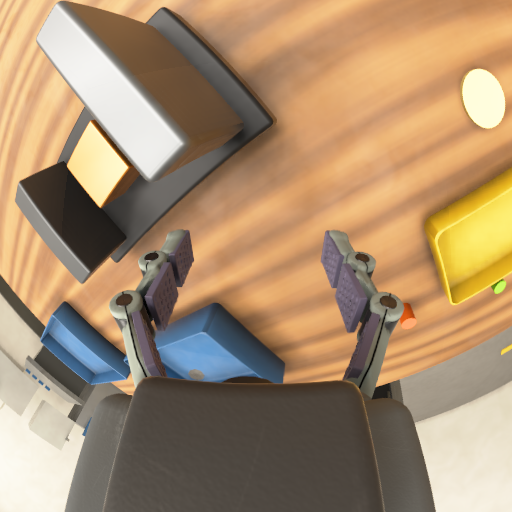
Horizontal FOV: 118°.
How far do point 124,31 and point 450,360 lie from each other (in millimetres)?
2502

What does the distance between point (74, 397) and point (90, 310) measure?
2419mm

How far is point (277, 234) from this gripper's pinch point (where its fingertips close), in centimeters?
8.9

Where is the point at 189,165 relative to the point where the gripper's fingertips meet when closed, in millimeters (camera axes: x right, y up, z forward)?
(-50, 67, 31)

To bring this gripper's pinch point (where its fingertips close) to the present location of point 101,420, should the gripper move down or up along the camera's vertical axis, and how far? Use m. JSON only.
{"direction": "down", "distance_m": 0.036}

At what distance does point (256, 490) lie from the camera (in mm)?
17

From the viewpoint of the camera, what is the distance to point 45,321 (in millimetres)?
487

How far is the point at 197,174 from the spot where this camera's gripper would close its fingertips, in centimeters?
8.2

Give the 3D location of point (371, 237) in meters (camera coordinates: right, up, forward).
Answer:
(0.105, 0.017, 0.208)

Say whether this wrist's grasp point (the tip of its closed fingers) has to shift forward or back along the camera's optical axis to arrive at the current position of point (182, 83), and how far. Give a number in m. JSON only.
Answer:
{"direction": "back", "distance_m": 0.044}

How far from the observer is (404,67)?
123mm

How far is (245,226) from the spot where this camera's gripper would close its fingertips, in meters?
0.091

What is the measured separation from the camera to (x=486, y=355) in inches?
57.48

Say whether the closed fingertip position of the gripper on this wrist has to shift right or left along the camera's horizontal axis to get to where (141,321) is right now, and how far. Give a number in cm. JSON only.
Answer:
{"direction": "left", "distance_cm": 4.3}

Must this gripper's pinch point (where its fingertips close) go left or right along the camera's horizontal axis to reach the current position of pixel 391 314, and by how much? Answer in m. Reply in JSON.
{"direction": "right", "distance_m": 0.051}

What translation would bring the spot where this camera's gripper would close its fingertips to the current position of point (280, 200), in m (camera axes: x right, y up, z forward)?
(0.020, 0.047, 0.066)

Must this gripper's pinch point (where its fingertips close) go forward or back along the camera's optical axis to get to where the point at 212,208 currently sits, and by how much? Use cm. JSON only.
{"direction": "forward", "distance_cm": 8.2}

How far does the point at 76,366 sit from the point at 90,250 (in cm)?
62.0

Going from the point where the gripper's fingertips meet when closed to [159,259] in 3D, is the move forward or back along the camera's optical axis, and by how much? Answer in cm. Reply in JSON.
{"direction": "back", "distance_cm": 2.5}

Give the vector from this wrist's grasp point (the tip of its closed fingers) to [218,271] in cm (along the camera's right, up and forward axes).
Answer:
(-4.1, -1.7, 12.2)
